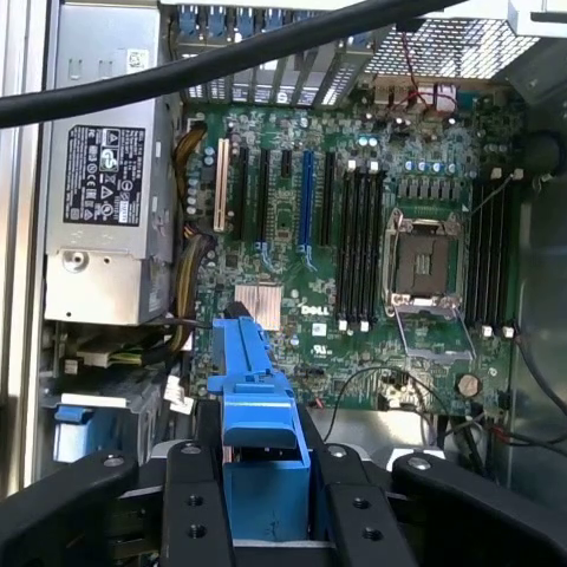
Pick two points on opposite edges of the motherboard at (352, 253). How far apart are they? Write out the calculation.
Actual span: about 30.1 cm
Edge pixels: (350, 406), (356, 94)
Span in pixels = sqrt((356 - 350)^2 + (406 - 94)^2) = 312 px
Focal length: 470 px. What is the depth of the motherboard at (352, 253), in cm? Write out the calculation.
Distance from the camera = focal length * actual span / span in pixels = 470 * 30.1 / 312 = 45.3 cm
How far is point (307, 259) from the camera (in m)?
0.43
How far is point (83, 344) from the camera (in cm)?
38.7
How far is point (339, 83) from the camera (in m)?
0.39
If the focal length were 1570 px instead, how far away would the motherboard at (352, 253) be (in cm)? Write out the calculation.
Distance from the camera = focal length * actual span / span in pixels = 1570 * 30.1 / 312 = 151.5 cm
